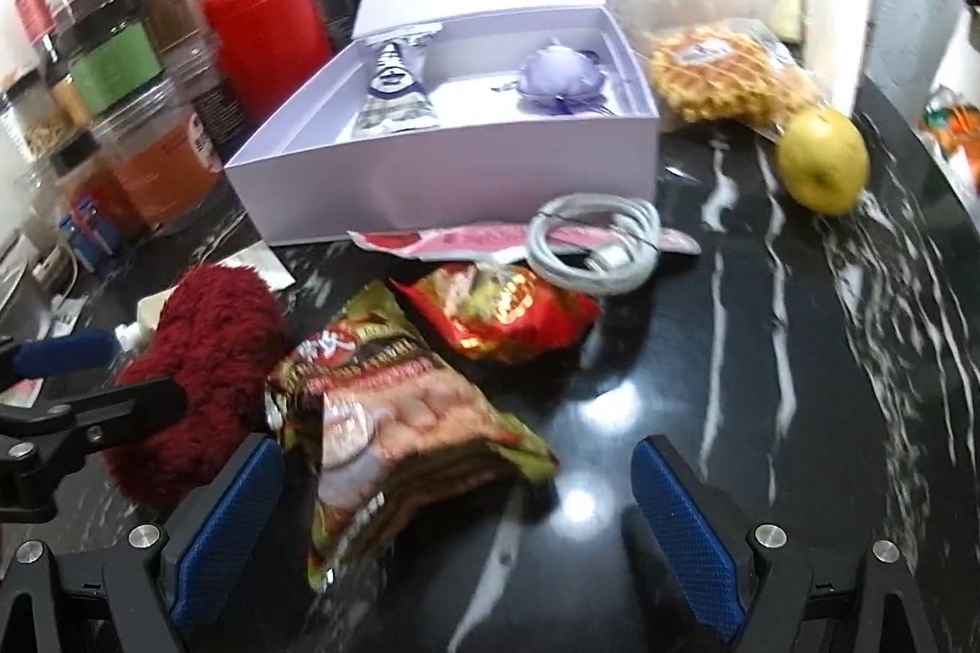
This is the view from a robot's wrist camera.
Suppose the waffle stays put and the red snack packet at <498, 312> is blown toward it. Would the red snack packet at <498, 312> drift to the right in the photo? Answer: Yes
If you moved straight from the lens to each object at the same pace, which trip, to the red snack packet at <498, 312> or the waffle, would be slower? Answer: The waffle
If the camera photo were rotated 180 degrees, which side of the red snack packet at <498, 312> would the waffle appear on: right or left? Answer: Left
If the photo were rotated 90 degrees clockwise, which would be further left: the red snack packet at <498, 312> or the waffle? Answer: The red snack packet
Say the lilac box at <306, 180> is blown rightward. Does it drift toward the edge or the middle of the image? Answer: The middle
